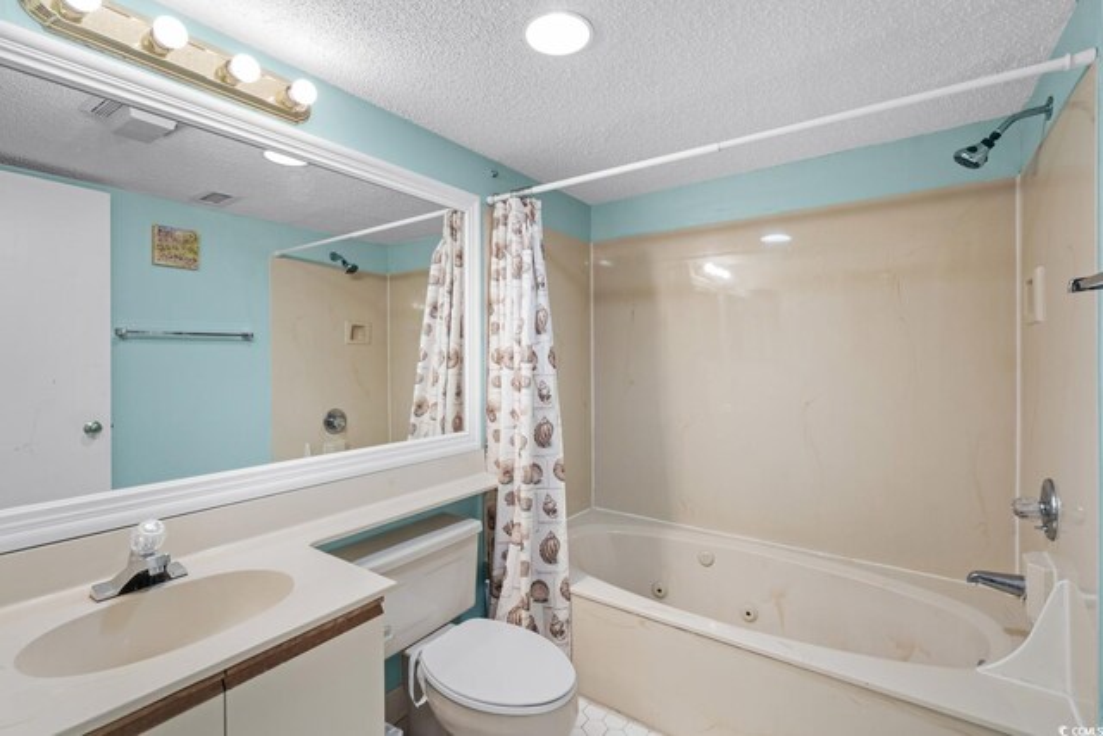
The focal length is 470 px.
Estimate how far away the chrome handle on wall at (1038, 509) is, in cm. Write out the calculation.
Opposite edges: (1048, 477), (1048, 540)
Actual span ≈ 18.4 cm
Span in the image = 540 − 477 = 63 px
Distance = focal length × actual span ÷ span in the image = 470 × 18.4 ÷ 63 = 137.3 cm
